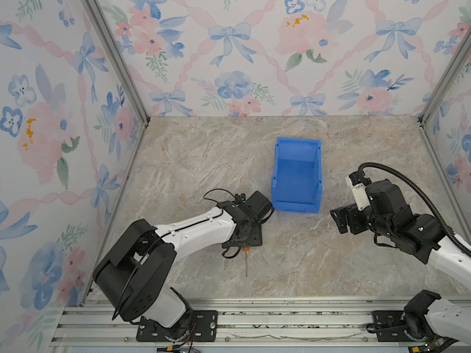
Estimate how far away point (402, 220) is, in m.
0.60
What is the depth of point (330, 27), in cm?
95.7
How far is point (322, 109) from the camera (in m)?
1.23
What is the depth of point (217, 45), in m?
1.01
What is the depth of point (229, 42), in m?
1.00
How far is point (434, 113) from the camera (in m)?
1.19
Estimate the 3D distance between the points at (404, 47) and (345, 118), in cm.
34.6
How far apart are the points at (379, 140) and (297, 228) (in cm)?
50.0
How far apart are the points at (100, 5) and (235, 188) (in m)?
0.71
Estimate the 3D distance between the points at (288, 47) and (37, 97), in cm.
73.2
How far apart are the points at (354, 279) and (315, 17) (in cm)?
80.2
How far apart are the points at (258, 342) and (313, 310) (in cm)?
16.3
